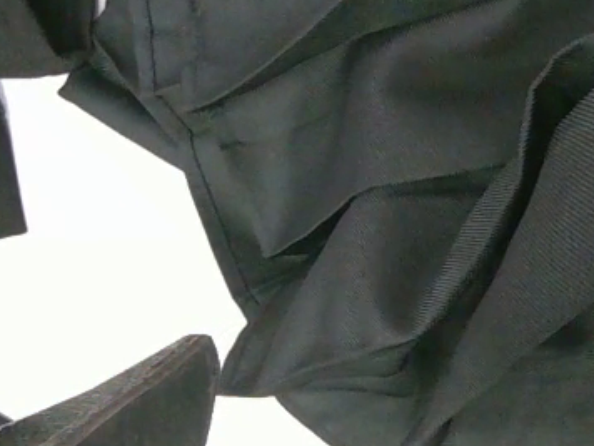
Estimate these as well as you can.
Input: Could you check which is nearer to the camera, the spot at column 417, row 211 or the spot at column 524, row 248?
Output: The spot at column 524, row 248.
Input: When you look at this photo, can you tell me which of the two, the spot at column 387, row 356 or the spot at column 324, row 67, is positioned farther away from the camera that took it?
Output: The spot at column 324, row 67.
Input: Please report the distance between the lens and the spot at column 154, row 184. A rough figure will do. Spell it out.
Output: Sixteen inches.
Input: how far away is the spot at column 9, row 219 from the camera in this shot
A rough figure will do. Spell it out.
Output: Seventeen inches.
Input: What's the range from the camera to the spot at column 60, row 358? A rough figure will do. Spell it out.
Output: Seventeen inches.
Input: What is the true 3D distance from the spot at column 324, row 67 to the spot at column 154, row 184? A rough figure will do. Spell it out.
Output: Six inches.
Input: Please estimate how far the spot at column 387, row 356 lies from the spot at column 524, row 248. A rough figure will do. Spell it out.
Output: Three inches.
